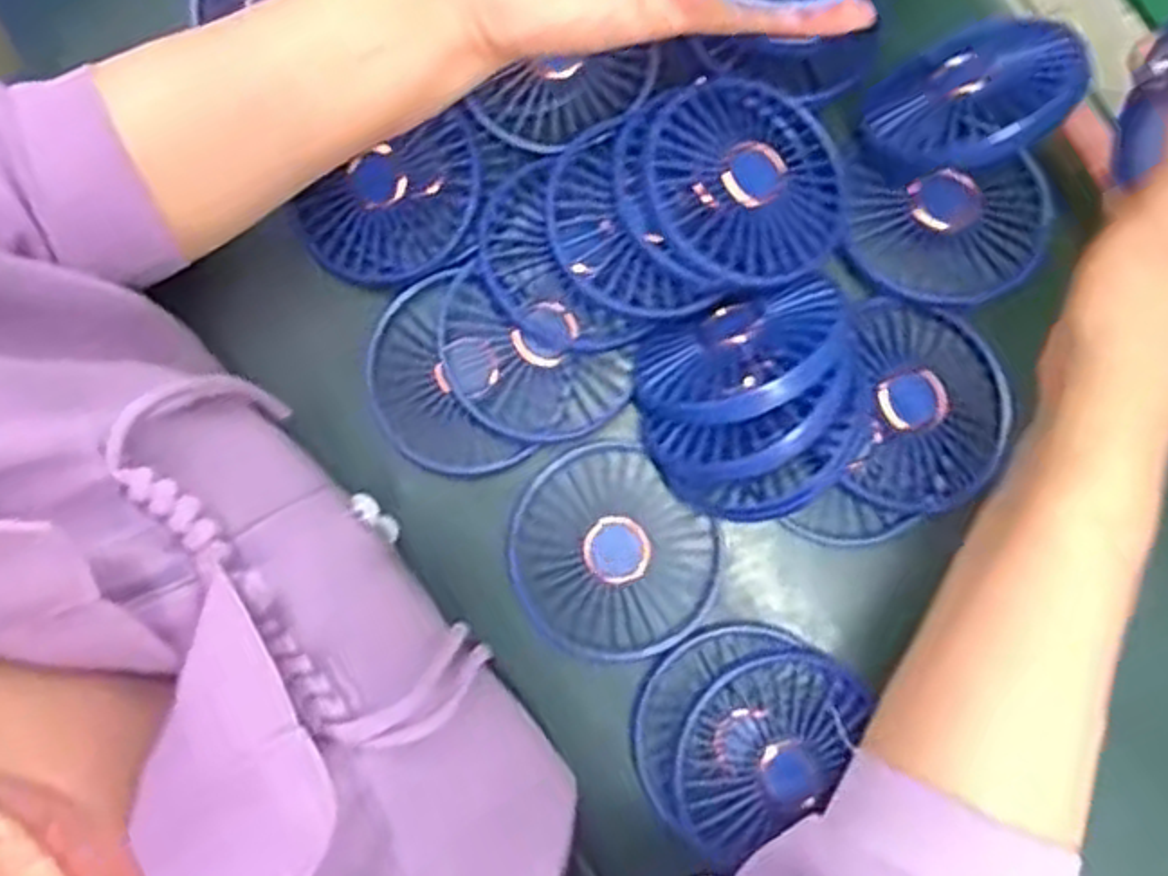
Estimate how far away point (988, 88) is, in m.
0.43
